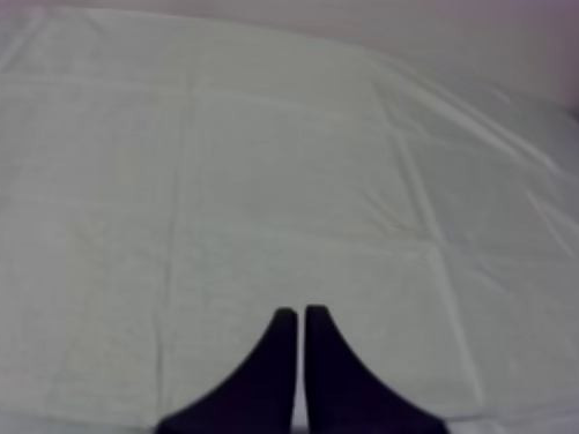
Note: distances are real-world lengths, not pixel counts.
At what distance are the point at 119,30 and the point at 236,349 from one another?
44.8cm

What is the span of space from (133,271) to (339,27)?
46.1 cm

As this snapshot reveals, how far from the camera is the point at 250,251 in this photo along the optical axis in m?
0.332

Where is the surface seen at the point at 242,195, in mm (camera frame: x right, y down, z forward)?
(-39, -18, 370)

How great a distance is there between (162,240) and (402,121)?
0.316 m

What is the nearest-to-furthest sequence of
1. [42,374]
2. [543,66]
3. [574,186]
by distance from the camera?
[42,374] < [574,186] < [543,66]

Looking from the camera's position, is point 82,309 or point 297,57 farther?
point 297,57

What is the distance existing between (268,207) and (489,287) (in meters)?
0.200

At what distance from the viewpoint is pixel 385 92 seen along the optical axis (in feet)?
1.776

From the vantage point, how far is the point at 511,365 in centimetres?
30.1

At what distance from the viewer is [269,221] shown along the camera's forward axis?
1.169ft

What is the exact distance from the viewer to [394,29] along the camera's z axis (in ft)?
1.957

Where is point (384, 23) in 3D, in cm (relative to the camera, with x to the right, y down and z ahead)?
(13.2, -27.7, 58.9)

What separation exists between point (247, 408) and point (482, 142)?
534 mm

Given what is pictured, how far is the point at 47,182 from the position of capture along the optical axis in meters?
0.334

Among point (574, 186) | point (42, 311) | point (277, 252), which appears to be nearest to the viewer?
point (42, 311)

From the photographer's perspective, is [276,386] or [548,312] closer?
[276,386]

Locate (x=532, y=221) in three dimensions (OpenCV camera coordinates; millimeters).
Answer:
(261, 4, 434)

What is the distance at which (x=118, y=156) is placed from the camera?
14.60 inches

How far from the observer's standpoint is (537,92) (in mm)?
668

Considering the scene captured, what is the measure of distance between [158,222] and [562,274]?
379 mm

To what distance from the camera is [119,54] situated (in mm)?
480

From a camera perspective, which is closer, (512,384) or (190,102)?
(512,384)
